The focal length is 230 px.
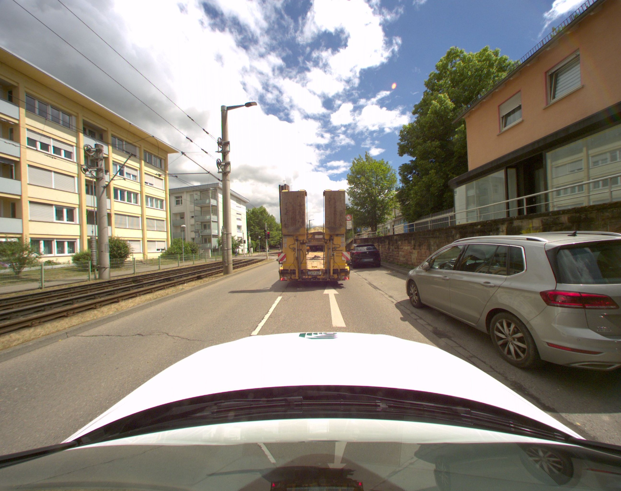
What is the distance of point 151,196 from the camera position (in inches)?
1100

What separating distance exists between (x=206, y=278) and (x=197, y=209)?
39307 millimetres

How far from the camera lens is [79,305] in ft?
20.9

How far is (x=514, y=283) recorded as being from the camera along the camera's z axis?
2767 millimetres

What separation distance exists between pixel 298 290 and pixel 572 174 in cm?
1002

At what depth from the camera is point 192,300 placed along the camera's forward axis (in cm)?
677

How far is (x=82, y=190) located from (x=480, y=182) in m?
29.6

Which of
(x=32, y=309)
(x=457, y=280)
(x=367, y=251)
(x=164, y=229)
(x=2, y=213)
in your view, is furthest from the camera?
(x=164, y=229)

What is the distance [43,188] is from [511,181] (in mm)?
29950

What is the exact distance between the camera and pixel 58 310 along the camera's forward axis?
22.2 feet

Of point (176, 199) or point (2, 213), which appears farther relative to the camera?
point (176, 199)

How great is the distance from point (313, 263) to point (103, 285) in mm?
11298

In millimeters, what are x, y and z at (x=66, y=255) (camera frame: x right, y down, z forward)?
(-20460, 937, 19094)

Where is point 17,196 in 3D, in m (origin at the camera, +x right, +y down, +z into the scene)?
(-20.68, -3.27, 16.17)

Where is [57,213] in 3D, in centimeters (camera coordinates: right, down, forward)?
(-2096, -245, 1891)

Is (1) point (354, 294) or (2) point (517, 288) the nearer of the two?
(2) point (517, 288)

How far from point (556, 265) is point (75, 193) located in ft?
95.9

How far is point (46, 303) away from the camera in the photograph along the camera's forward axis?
26.1ft

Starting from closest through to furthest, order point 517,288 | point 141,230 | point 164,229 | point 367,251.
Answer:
point 517,288
point 367,251
point 141,230
point 164,229

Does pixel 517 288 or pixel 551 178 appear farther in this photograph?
pixel 551 178

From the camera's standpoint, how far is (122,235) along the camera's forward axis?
24000 mm

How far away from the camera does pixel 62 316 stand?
603 centimetres

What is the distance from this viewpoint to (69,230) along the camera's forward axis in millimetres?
19278
